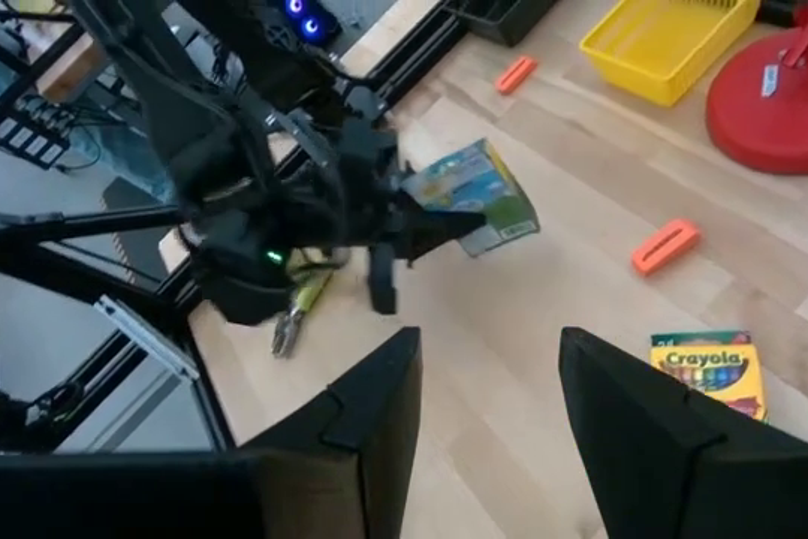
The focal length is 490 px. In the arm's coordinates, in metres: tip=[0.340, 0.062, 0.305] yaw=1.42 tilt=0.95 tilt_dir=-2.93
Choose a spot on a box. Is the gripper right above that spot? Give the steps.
Box: pixel (469, 181)
Going straight down, the gripper lands at: (659, 476)
Error right in the image ≈ -0.096 m
Error up in the image ≈ 0.225 m
Image right, in the arm's axes = (cos(yaw), sin(yaw)) = (cos(1.42), sin(1.42)) = (0.150, 0.989)
Image up, in the arm's axes = (-sin(yaw), cos(yaw)) = (-0.989, 0.150)
Move = error right * image right + error up * image up = -0.096 * (0.150, 0.989) + 0.225 * (-0.989, 0.150) = (-0.237, -0.061) m
New position = tip + move = (0.340, 0.062) + (-0.237, -0.061) = (0.103, 0.001) m
Distance to move = sqrt((-0.237)^2 + (-0.061)^2) = 0.245 m
Lined up (within 0.02 m)? 0.245 >= 0.02, so no
